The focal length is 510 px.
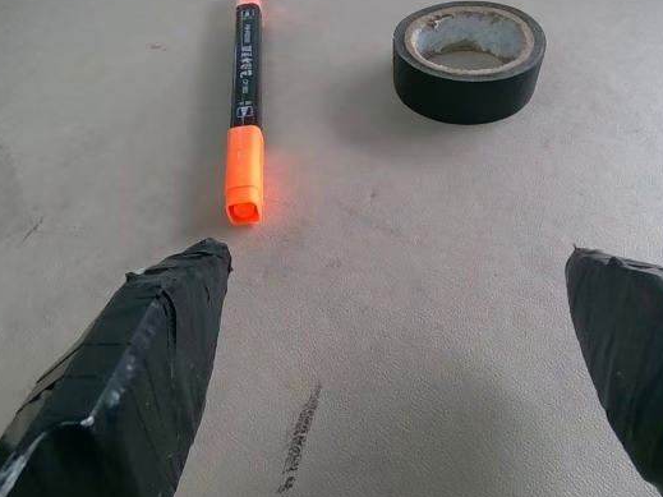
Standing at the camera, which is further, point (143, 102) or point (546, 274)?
point (143, 102)

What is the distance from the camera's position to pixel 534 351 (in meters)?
0.115

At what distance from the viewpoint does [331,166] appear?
0.160 m

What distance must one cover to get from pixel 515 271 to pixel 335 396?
5.6 cm

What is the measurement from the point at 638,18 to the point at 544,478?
186 mm

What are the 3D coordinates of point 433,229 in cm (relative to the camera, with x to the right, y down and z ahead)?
(2.9, -0.5, 14.0)

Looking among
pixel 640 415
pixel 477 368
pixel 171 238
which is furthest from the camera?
pixel 171 238

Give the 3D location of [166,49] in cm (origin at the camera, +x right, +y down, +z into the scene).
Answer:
(-7.1, -8.6, 21.4)

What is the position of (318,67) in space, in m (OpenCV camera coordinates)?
(-0.005, -0.071, 0.194)

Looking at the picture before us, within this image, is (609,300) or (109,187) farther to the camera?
(109,187)

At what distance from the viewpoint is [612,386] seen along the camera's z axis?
0.082 m

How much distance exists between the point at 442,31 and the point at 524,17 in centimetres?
2.8

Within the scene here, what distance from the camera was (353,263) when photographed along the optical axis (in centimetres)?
13.6

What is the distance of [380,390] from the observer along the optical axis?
0.114 m

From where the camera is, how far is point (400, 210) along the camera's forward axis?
0.479 ft

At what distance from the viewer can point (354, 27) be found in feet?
0.684

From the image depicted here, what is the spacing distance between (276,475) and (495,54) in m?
0.156

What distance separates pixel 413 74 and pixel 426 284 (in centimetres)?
7.2

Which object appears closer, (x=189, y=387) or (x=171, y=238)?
(x=189, y=387)

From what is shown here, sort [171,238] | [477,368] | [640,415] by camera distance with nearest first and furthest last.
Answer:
[640,415] < [477,368] < [171,238]

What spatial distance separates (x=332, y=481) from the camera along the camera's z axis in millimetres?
103

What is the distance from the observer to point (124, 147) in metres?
0.177

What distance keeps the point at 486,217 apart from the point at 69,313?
4.60 inches
